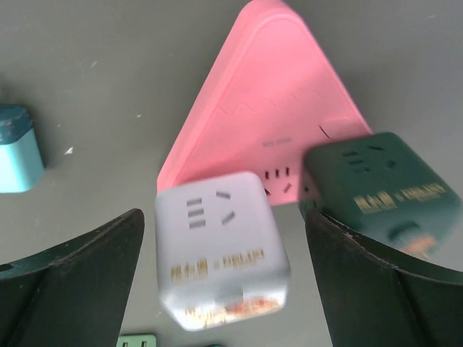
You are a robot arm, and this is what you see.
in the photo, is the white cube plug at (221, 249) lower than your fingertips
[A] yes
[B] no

A

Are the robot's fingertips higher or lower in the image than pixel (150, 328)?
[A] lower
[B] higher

B

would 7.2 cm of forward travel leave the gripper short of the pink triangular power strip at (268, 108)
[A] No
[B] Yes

A

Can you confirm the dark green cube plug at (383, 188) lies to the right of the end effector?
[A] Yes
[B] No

A

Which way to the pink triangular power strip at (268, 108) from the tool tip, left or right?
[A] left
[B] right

B

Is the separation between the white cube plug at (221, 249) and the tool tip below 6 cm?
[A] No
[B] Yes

B

